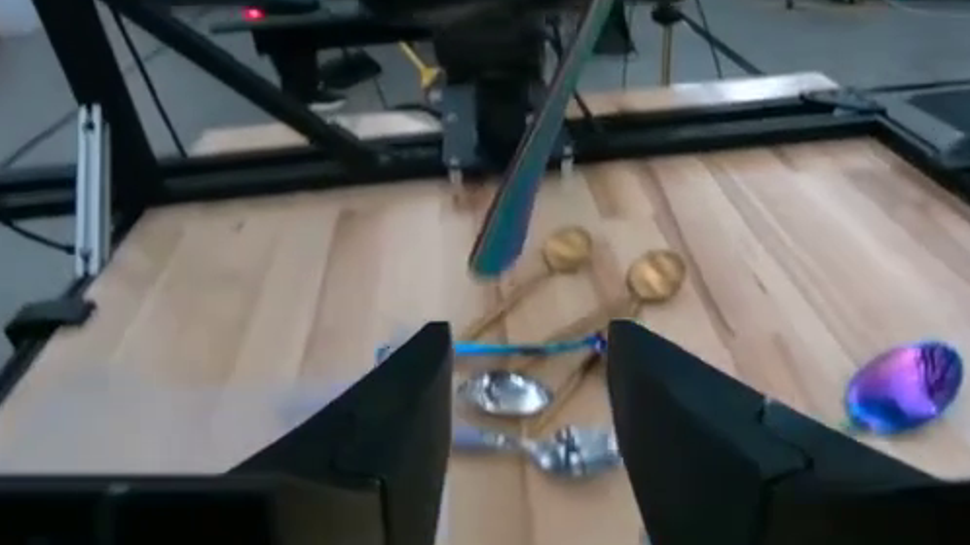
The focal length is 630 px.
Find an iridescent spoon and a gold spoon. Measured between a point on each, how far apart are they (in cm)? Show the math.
Iridescent spoon: at (904, 388), depth: about 33.1 cm
Gold spoon: at (567, 248), depth: about 47.6 cm
Gap across the image: about 17.3 cm
Depth gap = 47.6 - 33.1 = 14.5 cm
Total distance = sqrt(gap across the image^2 + depth gap^2) = sqrt(17.3^2 + 14.5^2) = 22.6 cm
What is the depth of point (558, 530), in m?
0.303
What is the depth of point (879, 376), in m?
0.342
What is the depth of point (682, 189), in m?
0.567
